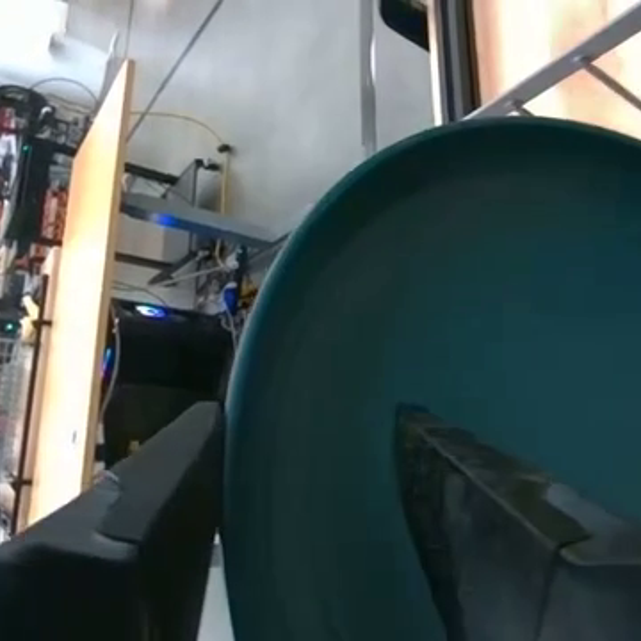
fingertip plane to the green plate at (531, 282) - 4 cm
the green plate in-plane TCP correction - 5 cm to the right / 2 cm up
